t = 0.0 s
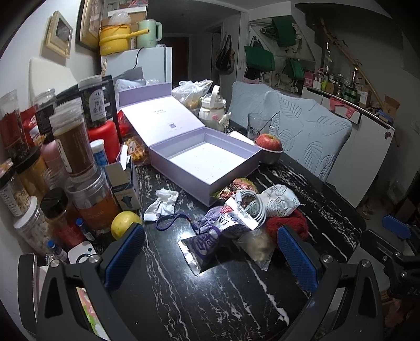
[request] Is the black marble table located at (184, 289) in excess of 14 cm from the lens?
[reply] yes
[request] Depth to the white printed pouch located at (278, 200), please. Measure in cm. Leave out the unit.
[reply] 24.0
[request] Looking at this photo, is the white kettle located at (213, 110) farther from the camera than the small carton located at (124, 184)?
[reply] yes
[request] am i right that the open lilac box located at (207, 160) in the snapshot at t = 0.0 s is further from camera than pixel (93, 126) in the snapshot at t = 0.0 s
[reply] yes
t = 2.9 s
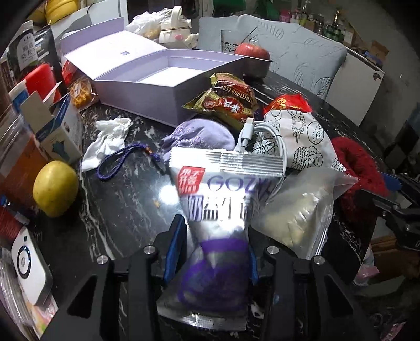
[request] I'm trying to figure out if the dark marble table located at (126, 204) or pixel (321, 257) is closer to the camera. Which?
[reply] pixel (321, 257)
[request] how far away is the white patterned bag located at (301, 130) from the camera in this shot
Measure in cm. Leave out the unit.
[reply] 14.0
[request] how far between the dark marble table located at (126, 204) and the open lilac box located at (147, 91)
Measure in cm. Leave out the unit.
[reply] 14.0
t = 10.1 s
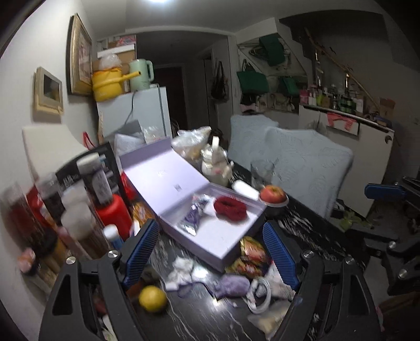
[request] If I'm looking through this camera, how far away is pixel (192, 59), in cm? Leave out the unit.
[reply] 286.6
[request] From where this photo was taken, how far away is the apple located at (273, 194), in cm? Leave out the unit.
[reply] 44.0
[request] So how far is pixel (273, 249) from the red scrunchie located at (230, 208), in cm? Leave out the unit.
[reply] 36.7
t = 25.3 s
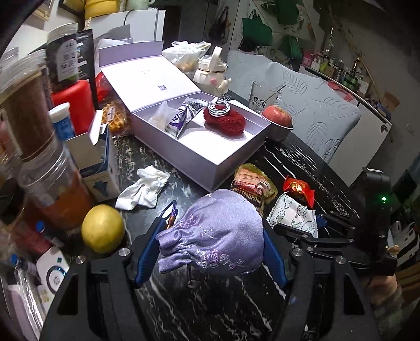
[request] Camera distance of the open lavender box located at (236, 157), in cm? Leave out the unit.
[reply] 25.6
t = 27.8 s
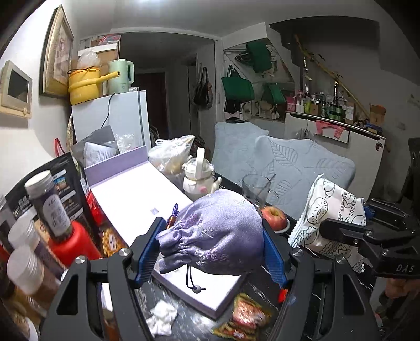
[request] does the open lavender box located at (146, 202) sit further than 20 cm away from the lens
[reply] yes
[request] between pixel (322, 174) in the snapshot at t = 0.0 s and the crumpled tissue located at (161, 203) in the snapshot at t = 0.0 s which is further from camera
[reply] pixel (322, 174) in the snapshot at t = 0.0 s
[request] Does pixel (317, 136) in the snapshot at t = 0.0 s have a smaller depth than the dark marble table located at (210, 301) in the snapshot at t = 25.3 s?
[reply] no
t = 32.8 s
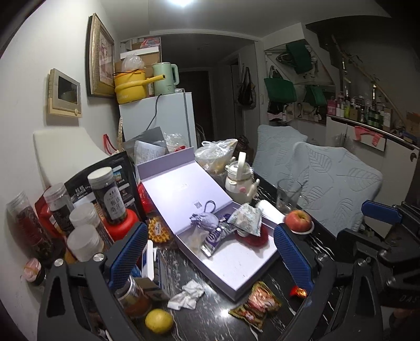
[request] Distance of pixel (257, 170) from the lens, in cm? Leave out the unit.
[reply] 111.4
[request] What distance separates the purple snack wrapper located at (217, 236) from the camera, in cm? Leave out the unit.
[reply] 40.7
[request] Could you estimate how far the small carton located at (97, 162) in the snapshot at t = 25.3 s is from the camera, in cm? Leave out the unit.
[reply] 16.2
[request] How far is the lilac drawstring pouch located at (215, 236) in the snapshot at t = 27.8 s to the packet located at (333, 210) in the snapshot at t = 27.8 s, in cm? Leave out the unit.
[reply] 11.2
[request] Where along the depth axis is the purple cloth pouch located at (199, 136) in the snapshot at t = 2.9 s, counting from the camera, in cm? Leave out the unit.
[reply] 14.3
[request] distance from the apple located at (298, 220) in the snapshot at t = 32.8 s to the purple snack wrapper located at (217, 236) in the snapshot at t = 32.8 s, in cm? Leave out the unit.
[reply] 22.3
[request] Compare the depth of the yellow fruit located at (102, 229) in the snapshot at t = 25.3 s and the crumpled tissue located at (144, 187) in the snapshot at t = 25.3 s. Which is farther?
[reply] crumpled tissue
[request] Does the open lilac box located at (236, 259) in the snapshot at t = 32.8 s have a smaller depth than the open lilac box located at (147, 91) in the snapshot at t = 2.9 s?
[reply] no
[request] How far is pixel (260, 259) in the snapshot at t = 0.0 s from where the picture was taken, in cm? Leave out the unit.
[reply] 23.2
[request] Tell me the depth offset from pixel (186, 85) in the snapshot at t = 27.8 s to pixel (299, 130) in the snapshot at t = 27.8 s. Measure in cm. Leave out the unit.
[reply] -137.2
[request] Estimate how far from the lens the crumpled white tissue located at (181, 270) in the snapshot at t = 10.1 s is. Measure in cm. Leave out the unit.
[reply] 31.9
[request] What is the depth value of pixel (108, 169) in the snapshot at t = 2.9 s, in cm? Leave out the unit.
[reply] 15.8
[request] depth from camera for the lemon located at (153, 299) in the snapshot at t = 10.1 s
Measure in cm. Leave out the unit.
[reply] 22.6
